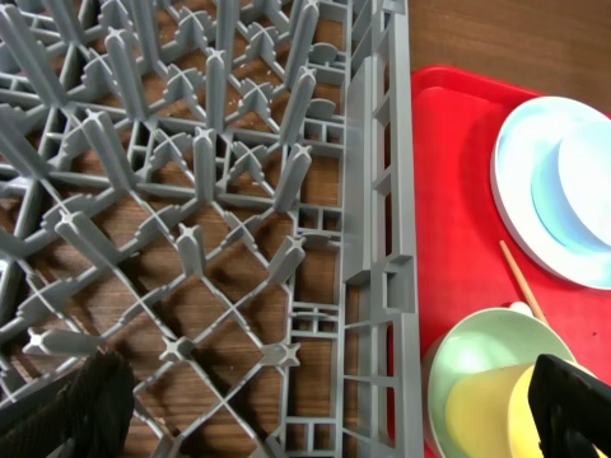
In the depth comparison of pixel (346, 102) and pixel (38, 126), the closer one is pixel (38, 126).
Ranking pixel (299, 314) and pixel (494, 303) by depth, the farther comes out as pixel (494, 303).
From where the picture was taken, pixel (3, 71) is about 28 cm away.
Along the camera's viewing axis, pixel (253, 276) is 29 cm out.
